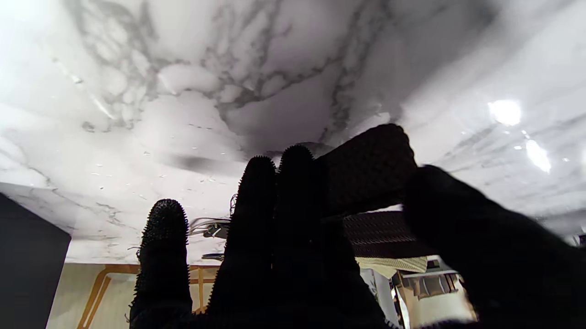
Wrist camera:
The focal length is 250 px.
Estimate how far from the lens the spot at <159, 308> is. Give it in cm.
9
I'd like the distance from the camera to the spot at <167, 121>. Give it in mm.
115
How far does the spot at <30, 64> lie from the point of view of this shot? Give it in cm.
8
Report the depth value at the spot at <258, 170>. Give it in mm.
105
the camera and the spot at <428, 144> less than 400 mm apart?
yep
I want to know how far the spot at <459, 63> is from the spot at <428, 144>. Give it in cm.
6
